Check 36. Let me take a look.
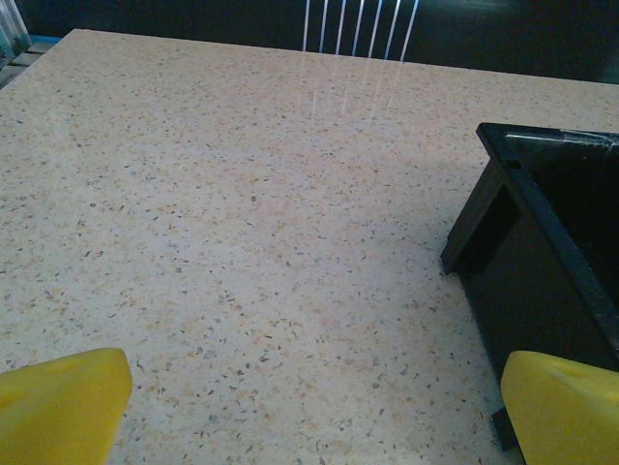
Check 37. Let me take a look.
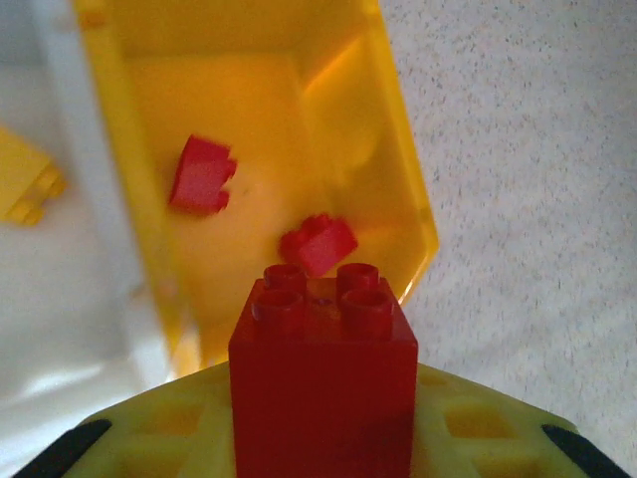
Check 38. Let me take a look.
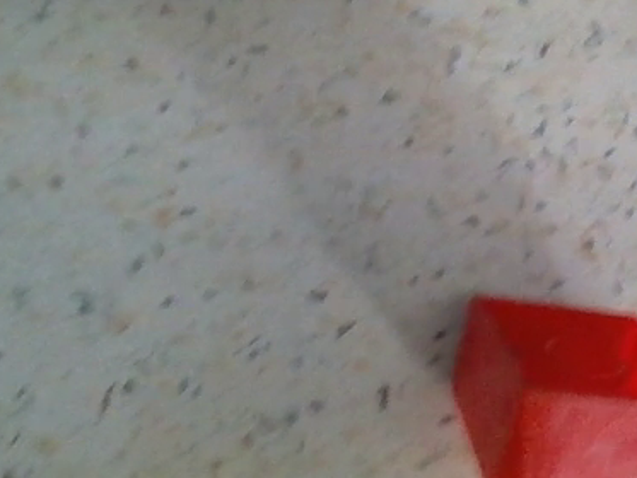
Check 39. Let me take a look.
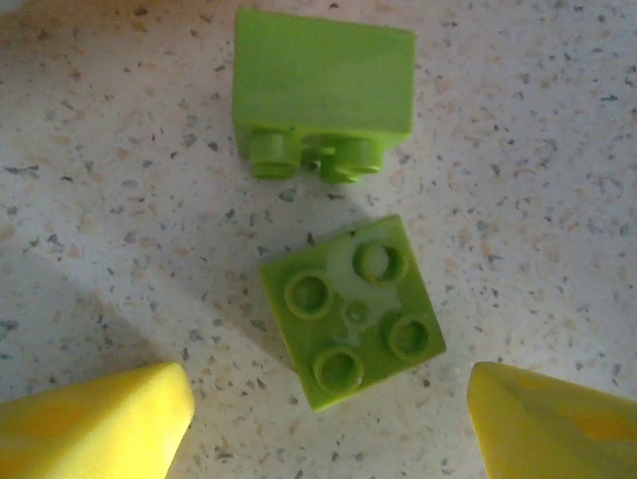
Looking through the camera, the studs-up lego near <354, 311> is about 7.8 cm away.
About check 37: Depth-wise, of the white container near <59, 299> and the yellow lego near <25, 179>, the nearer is the yellow lego.
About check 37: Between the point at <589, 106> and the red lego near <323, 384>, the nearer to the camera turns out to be the red lego near <323, 384>.
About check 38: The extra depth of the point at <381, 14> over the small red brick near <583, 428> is 3.3 cm.
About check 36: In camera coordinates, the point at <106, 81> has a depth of 33.5 cm.
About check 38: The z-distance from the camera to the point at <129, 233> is 11.7 cm.
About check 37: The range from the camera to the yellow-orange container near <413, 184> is 17.1 cm.
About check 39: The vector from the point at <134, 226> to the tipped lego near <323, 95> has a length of 5.5 cm.
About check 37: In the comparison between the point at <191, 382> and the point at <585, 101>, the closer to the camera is the point at <191, 382>.
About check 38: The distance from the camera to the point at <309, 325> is 11.8 cm.
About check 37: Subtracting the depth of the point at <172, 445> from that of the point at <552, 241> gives 26.9 cm.
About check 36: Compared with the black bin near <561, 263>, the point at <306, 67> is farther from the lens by 25.9 cm.
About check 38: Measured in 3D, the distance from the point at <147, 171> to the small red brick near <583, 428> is 8.1 cm.
